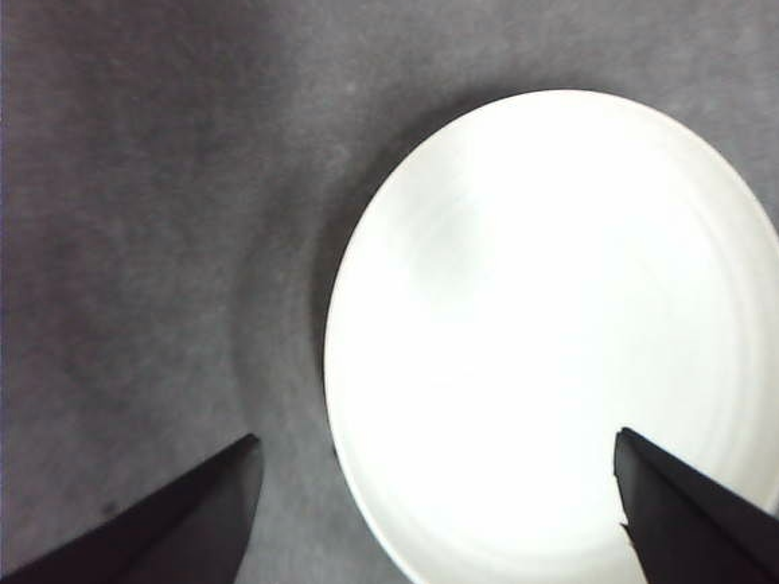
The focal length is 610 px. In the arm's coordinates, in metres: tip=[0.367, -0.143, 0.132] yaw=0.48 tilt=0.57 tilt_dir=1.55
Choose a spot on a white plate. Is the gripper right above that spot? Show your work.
White plate: at (565, 343)
Spot straight below the gripper: (364, 424)
Gap right in the picture ≈ 0.084 m
Gap up in the picture ≈ 0.029 m
Picture right, in the arm's axes = (cos(yaw), sin(yaw)) = (cos(0.48), sin(0.48)) = (0.887, 0.462)
Picture up, in the arm's axes = (-sin(yaw), cos(yaw)) = (-0.462, 0.887)
Move = gap right · picture right + gap up · picture up = 0.084 · (0.887, 0.462) + 0.029 · (-0.462, 0.887) = (0.061, 0.065) m
New position = tip + move = (0.367, -0.143) + (0.061, 0.065) = (0.428, -0.078) m
Distance to move = √(0.061² + 0.065²) = 0.089 m
Lined up (within 0.02 m)? 0.089 ≥ 0.02, so no
